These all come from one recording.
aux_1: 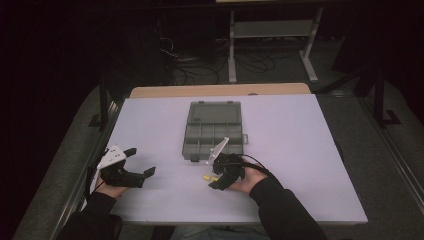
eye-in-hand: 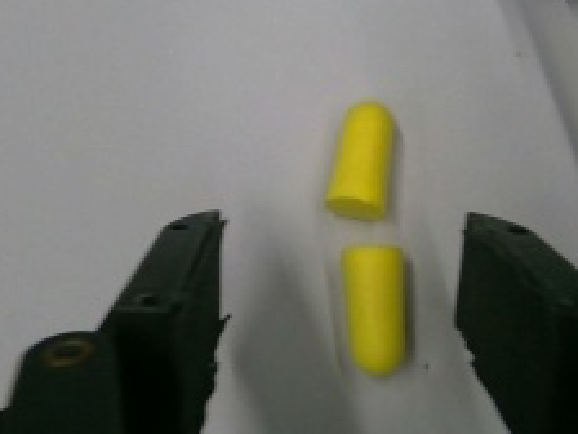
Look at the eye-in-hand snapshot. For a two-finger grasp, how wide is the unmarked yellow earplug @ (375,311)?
1.1 cm
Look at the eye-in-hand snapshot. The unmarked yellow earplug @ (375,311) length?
2.5 cm
